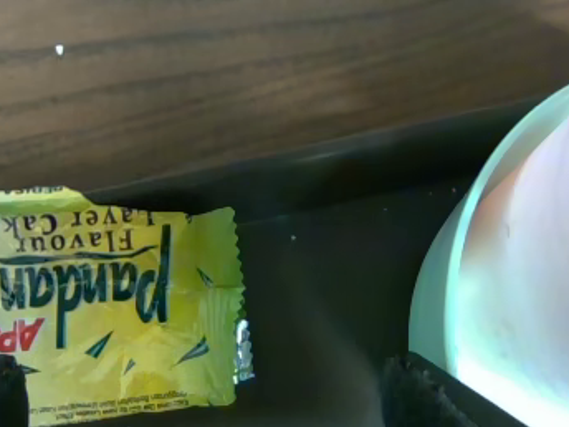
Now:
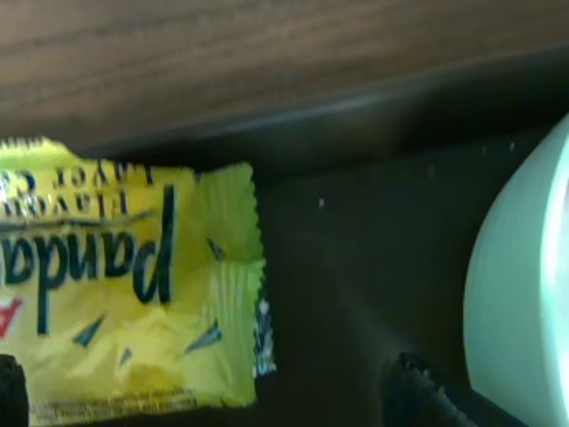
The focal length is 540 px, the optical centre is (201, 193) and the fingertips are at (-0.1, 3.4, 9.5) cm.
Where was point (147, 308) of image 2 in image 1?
[147, 326]
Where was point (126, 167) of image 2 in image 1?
[131, 211]
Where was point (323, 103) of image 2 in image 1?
[296, 156]
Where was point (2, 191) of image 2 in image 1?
[29, 229]
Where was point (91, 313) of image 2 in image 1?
[101, 330]
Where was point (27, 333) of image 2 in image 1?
[47, 346]
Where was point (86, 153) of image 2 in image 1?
[99, 198]
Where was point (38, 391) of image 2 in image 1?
[57, 394]
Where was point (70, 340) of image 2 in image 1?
[83, 352]
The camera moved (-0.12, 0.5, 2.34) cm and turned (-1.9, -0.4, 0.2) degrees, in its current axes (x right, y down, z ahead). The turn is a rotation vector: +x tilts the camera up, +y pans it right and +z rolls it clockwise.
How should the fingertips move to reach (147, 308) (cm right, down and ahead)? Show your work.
In image 1: (147, 326)
Lens distortion: small
Corrected for the turn = (147, 326) rotated by (1.9, 0.4, -0.2) degrees = (152, 307)
Parallax in x = 152 - 147 = 5 px, too small to triangulate
Depth ≈ 11.0 cm
Right of the camera = (x - centre x) × depth / focal length = (147 - 201) × 11.0 / 540 = -1.1 cm
Down from the camera = (y - centre y) × depth / focal length = (308 - 193) × 11.0 / 540 = 2.3 cm
From the fingertips = (right, down, depth) - fingertips = (-1.1, 2.3, 11.0) - (-0.1, 3.4, 9.5) = (-1.0, -1.1, 1.5) cm
Would the fingertips close on that exact spot? no
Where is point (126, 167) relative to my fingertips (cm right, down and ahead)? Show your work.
In image 1: (131, 211)
Lens distortion: small
Corrected for the turn = (131, 211) rotated by (1.9, 0.4, -0.2) degrees = (135, 193)
Parallax in y = 193 - 167 = 26 px
Pixels from centre = 193 - 193 = 0 px
Depth = (focal length × move down - pixels from centre × move ahead) / parallax = (540 × 0.5 - 0 × 2.34) / 26 = (270 - 0) / 26 = 270 / 26 = 10.4 cm
Right of the camera = (x - centre x) × depth / focal length = (126 - 201) × 10.4 / 540 = -1.4 cm
Down from the camera = (y - centre y) × depth / focal length = (167 - 193) × 10.4 / 540 = -0.5 cm
From the fingertips = (right, down, depth) - fingertips = (-1.4, -0.5, 10.4) - (-0.1, 3.4, 9.5) = (-1.3, -3.9, 0.9) cm
Would the fingertips close on that exact spot? no
